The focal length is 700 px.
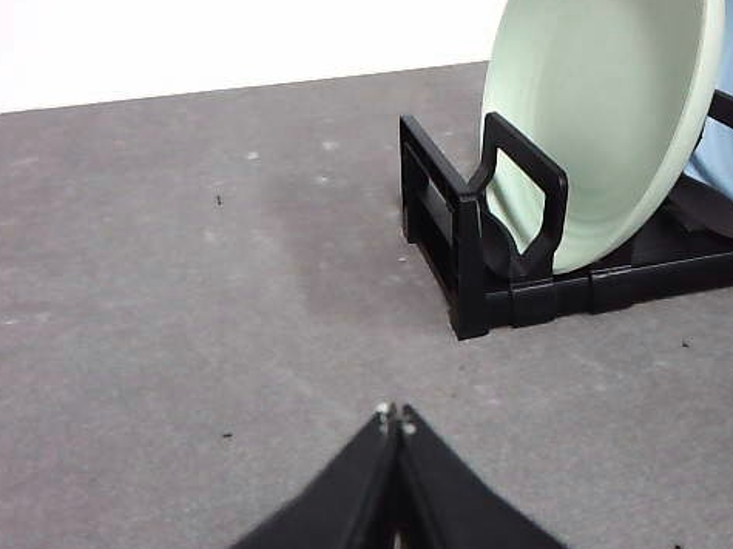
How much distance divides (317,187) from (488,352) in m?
0.233

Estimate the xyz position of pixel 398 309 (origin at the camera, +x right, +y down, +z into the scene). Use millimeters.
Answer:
(18, 19, 378)

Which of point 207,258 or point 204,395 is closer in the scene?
point 204,395

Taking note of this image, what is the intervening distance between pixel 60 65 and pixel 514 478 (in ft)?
2.097

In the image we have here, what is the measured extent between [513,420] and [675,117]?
14.6 cm

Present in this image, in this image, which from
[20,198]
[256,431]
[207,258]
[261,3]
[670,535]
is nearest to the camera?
[670,535]

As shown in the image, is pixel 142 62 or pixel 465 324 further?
pixel 142 62

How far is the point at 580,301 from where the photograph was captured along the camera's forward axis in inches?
14.11

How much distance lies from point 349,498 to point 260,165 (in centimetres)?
49.5

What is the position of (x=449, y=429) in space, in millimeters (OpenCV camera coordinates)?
(36, 66, 297)

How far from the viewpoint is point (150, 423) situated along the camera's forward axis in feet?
1.027

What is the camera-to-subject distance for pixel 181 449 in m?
0.298

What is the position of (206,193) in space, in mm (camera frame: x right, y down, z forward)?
(-118, -60, 525)

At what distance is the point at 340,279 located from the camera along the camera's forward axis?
1.341ft

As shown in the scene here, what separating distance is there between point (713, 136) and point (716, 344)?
0.595 ft

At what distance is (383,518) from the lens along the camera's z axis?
104 mm

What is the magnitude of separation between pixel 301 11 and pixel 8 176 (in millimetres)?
330

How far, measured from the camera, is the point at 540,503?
26.0 centimetres

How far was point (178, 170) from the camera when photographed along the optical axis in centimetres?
56.7

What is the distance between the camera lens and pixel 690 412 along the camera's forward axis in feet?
0.967

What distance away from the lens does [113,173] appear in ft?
1.865

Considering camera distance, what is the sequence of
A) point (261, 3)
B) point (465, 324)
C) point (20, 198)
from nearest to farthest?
1. point (465, 324)
2. point (20, 198)
3. point (261, 3)

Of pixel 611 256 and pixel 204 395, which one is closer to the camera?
pixel 204 395
